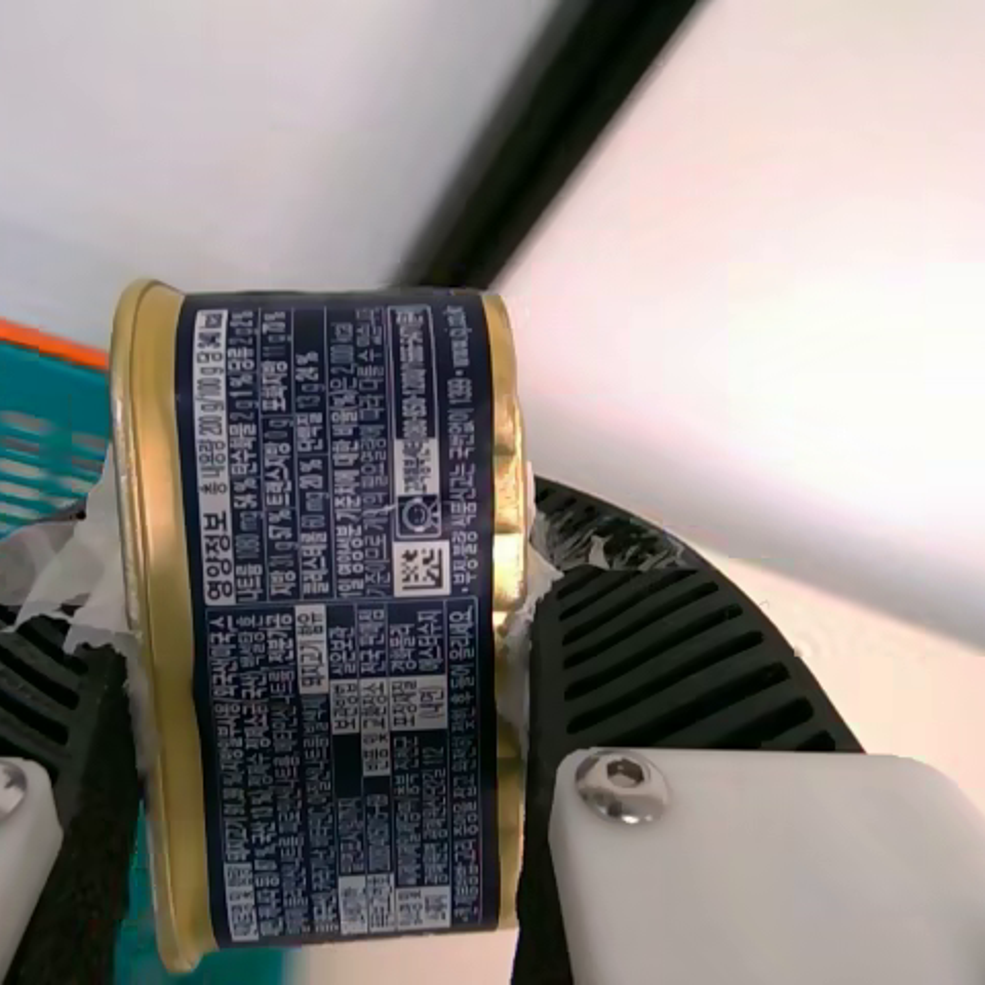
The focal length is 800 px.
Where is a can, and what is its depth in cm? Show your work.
Position in the image: (321, 446)
Edge pixels: (306, 294), (361, 936)
Span in the image = √((361 - 306)² + (936 - 294)²) = 644 px
True span ≈ 8.2 cm
Depth = focal length · true span / span in the image = 800 · 8.2 / 644 = 10.2 cm
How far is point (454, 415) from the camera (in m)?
0.095
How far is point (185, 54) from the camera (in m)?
0.382
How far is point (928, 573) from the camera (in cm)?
64.6
